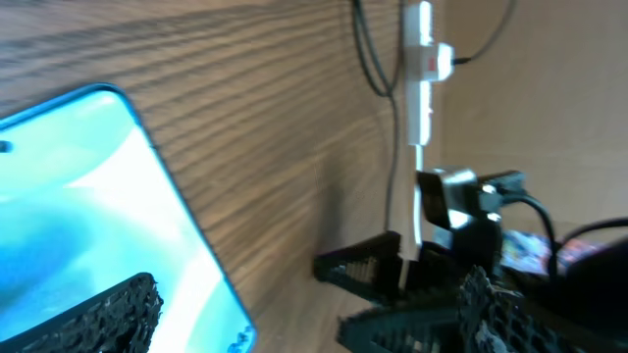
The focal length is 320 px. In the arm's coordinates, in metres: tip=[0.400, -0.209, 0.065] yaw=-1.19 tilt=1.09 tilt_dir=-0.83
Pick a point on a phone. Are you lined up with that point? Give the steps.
Phone: at (99, 226)
Going straight down, the gripper lands at: (165, 248)
Error right in the image: about -0.024 m
Error up in the image: about 0.016 m
Image right, in the arm's axes = (cos(yaw), sin(yaw)) = (cos(-1.19), sin(-1.19)) = (0.372, -0.928)
Image up, in the arm's axes = (-sin(yaw), cos(yaw)) = (0.928, 0.372)
Move = error right * image right + error up * image up = -0.024 * (0.372, -0.928) + 0.016 * (0.928, 0.372) = (0.006, 0.028) m
New position = tip + move = (0.400, -0.209) + (0.006, 0.028) = (0.406, -0.181) m
Distance to move = sqrt(0.006^2 + 0.028^2) = 0.029 m
Lined up (within 0.02 m)? 0.029 >= 0.02, so no
